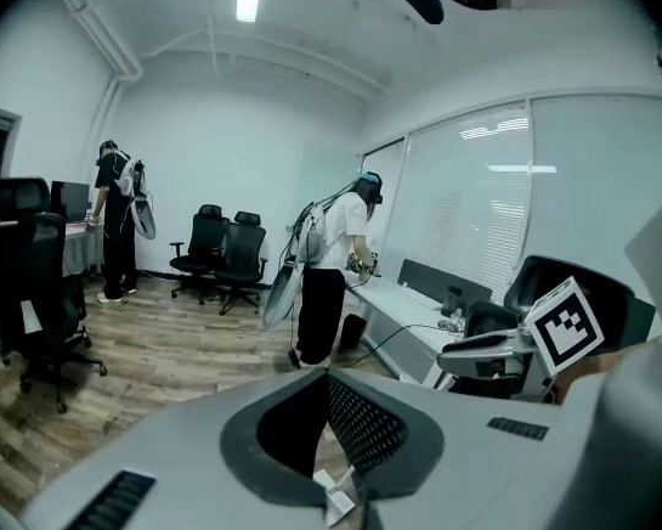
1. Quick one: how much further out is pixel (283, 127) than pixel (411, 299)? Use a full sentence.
The depth of pixel (283, 127) exceeds that of pixel (411, 299) by 1.02 metres.
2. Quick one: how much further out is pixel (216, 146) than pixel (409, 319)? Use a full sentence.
The depth of pixel (216, 146) exceeds that of pixel (409, 319) by 1.14 metres.
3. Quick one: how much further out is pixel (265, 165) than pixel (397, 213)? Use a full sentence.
The depth of pixel (265, 165) exceeds that of pixel (397, 213) by 0.50 metres.
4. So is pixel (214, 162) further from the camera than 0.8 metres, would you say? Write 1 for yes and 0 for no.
1
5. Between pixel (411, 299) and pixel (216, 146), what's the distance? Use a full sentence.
Going straight from pixel (411, 299) to pixel (216, 146) covers 2.92 metres.
